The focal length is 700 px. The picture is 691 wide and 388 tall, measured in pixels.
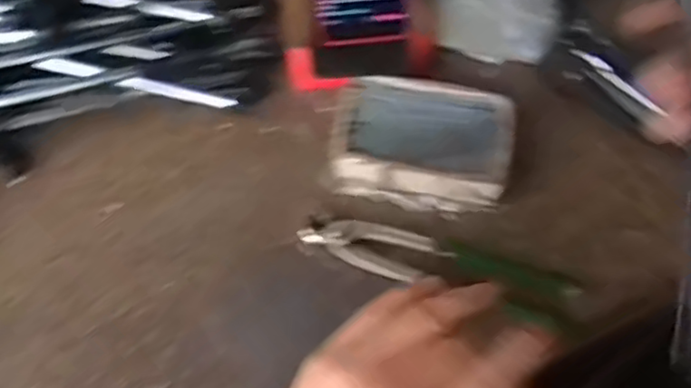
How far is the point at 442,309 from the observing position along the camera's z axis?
0.28m

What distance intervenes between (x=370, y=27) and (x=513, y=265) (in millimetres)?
210

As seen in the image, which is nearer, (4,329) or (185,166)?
(4,329)

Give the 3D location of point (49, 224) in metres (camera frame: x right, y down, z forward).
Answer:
(-0.221, 0.023, 0.518)

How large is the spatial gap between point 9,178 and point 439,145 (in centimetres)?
33.9

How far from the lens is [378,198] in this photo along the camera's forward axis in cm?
53.6

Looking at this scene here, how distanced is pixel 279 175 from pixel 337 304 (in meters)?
0.11

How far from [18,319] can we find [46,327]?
0.02 m

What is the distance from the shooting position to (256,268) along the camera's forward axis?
50.1 cm

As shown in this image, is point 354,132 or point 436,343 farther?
point 354,132

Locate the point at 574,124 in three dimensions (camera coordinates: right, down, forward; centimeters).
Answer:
(19.2, -5.8, 58.3)

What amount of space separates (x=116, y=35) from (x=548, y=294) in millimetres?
379

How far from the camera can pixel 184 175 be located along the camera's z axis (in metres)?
0.54

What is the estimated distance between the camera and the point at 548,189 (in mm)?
537

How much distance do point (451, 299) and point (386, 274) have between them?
20.9 cm

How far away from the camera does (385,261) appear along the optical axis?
1.645 ft

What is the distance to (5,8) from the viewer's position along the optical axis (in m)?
0.51

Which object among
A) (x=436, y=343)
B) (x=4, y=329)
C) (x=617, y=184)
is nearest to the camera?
(x=436, y=343)

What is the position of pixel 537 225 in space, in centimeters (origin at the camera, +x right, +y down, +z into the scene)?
(14.4, 2.4, 52.3)

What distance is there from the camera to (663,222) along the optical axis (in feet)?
1.72

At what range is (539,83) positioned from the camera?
60.4 centimetres

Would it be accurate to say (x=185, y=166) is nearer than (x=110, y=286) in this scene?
No

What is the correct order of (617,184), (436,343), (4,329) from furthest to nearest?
(617,184) → (4,329) → (436,343)
